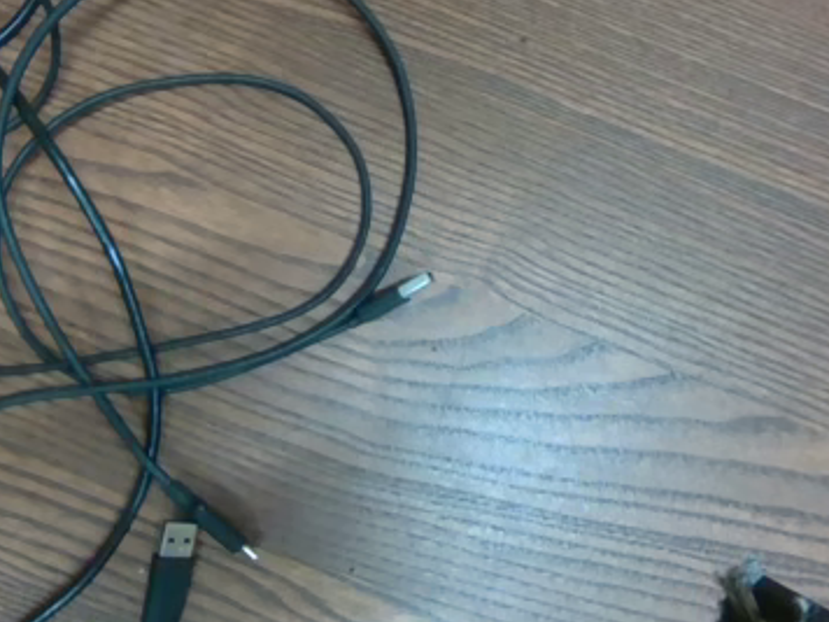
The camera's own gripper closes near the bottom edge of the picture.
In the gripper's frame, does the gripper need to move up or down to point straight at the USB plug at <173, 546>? It's down.
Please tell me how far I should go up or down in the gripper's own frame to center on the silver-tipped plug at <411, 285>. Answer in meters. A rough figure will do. Move the gripper 0.04 meters down.
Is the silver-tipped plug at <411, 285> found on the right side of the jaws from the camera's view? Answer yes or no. yes
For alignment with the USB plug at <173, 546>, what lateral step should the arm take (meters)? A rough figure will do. About 0.07 meters to the left.
